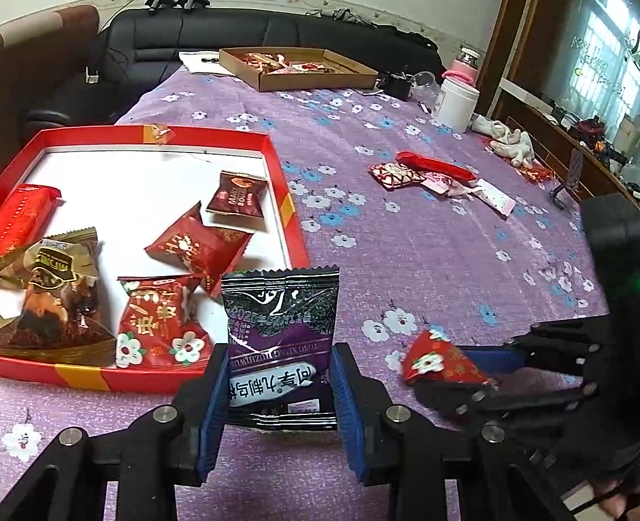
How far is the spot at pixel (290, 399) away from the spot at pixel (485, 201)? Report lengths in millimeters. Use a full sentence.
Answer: The actual distance between the spot at pixel (290, 399) and the spot at pixel (485, 201) is close to 408 millimeters.
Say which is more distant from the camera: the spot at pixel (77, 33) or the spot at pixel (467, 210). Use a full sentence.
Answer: Of the spot at pixel (77, 33) and the spot at pixel (467, 210), the one sitting further away is the spot at pixel (77, 33).
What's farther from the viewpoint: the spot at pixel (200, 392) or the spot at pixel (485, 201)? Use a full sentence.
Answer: Given the spot at pixel (200, 392) and the spot at pixel (485, 201), the farther one from the lens is the spot at pixel (485, 201).
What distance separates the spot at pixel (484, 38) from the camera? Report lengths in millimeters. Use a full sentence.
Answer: Along the camera's viewing axis, the spot at pixel (484, 38) is 1552 millimeters out.
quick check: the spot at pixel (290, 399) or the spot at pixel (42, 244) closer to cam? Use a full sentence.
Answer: Weighing the spot at pixel (290, 399) against the spot at pixel (42, 244) for camera distance, the nearer is the spot at pixel (290, 399).
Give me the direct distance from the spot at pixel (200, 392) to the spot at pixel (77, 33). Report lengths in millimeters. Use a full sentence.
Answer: The actual distance between the spot at pixel (200, 392) and the spot at pixel (77, 33) is close to 1828 millimeters.
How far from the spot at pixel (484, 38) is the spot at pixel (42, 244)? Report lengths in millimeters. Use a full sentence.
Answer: The 3D distance between the spot at pixel (42, 244) and the spot at pixel (484, 38) comes to 2375 millimeters.
